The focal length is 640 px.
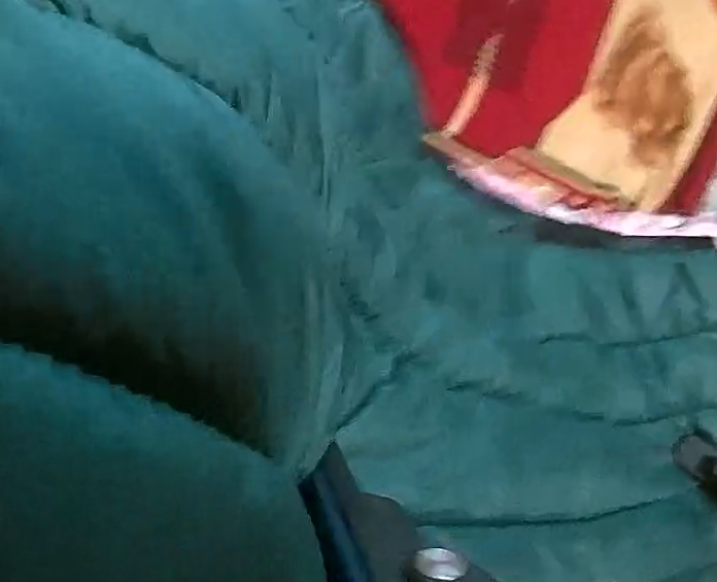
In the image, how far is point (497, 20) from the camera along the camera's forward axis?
0.503 m

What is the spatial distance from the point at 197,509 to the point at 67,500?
1.6 centimetres

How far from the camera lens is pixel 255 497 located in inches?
3.02

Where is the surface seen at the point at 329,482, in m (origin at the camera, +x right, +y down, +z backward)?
(-0.004, 0.030, -0.098)

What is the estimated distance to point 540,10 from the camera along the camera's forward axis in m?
0.522

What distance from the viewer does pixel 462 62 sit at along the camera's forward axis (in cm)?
50.5

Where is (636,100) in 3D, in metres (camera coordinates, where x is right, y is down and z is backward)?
(0.329, -0.207, -0.657)

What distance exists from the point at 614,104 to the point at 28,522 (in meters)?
0.705

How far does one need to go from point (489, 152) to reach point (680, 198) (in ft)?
1.085

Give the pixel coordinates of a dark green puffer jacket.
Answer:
(135, 135)

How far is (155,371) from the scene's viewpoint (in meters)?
0.077

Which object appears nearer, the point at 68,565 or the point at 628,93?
the point at 68,565

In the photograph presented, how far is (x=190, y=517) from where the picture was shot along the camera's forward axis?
68 mm

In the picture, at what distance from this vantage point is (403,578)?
0.263 ft

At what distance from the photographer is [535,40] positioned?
1.758 feet
